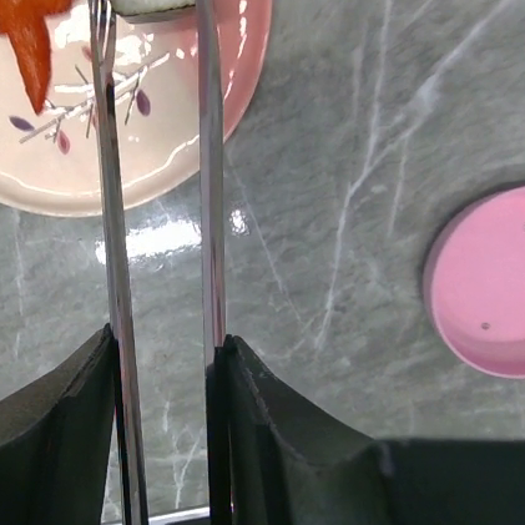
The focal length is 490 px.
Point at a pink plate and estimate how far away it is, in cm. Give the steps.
Pixel: (509, 272)
Edges: (508, 191), (508, 377)
Size in the image = 377 - 191 = 186 px
True size ~ 10.9 cm
Distance from the camera = focal length * true size / size in the image = 490 * 10.9 / 186 = 28.7 cm
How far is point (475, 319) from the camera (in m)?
0.301
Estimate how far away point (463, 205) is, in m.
0.288
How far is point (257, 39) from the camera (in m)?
0.243
